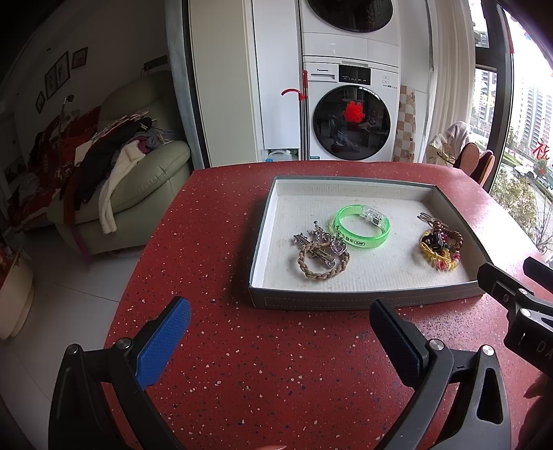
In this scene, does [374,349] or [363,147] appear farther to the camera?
[363,147]

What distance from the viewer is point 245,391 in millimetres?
138

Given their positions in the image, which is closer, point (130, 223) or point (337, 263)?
point (337, 263)

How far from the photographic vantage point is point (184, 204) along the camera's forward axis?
36.0cm

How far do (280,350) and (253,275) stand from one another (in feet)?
0.234

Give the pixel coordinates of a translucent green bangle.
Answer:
(363, 230)

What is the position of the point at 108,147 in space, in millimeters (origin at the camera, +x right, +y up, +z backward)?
(-828, 434, -718)

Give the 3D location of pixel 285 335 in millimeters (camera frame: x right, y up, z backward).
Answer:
(6, -87, -176)

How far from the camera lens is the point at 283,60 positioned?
2.942 feet

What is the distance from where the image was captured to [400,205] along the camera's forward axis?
1.015 ft

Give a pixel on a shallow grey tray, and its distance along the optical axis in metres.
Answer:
[346,299], 0.171 metres

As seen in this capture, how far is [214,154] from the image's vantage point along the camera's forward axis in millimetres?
1005

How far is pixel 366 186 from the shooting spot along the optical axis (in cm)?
31.8

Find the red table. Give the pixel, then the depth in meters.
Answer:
[242,363], 0.157 meters

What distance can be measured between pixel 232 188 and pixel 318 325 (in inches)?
11.55

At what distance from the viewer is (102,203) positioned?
69.4 centimetres

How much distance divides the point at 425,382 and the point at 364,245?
0.670 feet

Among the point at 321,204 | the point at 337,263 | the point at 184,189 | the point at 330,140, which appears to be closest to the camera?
the point at 337,263

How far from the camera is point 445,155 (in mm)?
782

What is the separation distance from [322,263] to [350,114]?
1174mm
